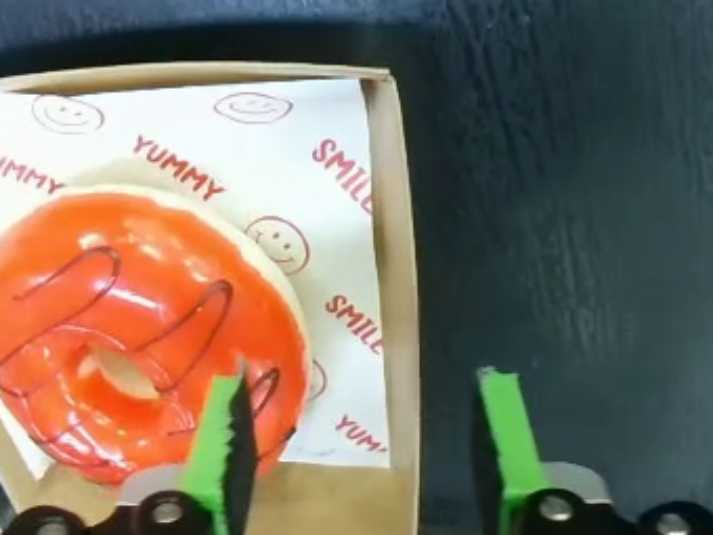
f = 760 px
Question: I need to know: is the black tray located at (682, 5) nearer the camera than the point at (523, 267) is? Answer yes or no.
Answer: Yes

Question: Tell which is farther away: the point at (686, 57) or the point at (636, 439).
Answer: The point at (636, 439)

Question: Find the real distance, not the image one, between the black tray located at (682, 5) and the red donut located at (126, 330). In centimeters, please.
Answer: Approximately 14.7 centimetres

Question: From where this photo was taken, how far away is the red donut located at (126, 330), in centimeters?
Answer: Approximately 16.8 centimetres

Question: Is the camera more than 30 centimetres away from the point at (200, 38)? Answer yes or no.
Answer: No

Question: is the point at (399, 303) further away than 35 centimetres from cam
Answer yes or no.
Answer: No

